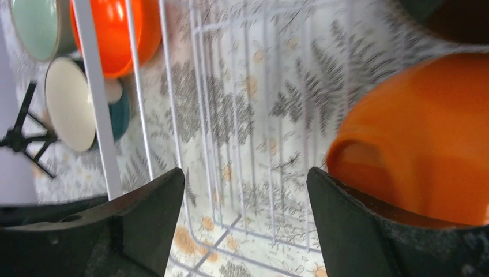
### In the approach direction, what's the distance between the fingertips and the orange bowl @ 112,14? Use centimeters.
18.4 centimeters

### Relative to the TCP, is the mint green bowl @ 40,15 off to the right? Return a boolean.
False

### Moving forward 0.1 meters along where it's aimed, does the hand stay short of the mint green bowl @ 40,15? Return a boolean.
True

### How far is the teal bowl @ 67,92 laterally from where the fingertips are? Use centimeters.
Left: 20.6 centimeters

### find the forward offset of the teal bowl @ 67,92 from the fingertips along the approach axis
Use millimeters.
143 millimeters

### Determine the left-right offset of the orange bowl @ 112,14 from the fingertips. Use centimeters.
Left: 13.9 centimeters

